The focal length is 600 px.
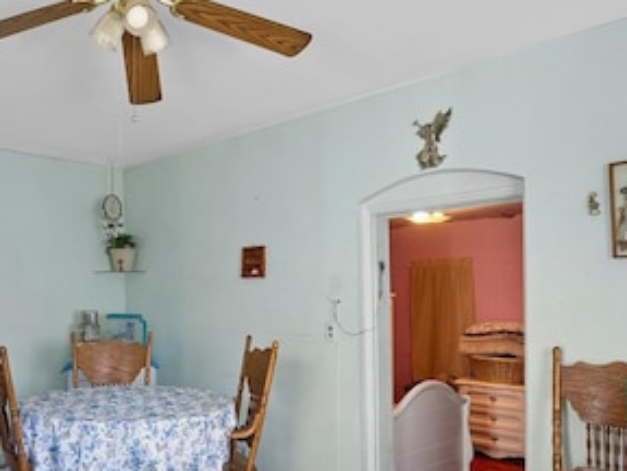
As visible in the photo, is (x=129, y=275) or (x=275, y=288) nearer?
(x=275, y=288)

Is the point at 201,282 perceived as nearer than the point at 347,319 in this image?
No

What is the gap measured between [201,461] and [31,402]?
883 millimetres

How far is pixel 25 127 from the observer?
12.6 feet

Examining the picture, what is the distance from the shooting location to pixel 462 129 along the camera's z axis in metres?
3.35

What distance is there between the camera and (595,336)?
2.89 metres

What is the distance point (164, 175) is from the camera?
475 cm

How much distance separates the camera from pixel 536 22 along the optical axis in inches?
117

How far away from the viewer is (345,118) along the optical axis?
3775 mm

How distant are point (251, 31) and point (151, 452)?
1.68 metres

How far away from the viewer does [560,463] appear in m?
2.66

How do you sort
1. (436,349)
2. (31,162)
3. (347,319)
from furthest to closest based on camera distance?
1. (436,349)
2. (31,162)
3. (347,319)

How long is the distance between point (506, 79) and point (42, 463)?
2762 millimetres

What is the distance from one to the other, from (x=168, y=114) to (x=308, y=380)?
189 centimetres

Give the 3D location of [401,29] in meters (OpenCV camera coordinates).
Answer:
(0.33, -0.86, 2.92)

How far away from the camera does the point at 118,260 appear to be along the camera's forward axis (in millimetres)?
4729

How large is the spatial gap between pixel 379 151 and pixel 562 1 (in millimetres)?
1092

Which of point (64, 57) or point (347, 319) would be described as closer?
point (64, 57)

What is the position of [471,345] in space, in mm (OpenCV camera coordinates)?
(1260, 960, 5447)

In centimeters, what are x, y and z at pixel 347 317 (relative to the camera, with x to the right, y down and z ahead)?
(17, 49, 365)

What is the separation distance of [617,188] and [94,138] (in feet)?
10.2

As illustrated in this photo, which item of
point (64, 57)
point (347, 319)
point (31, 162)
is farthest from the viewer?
point (31, 162)

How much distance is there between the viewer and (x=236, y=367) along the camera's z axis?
13.6ft
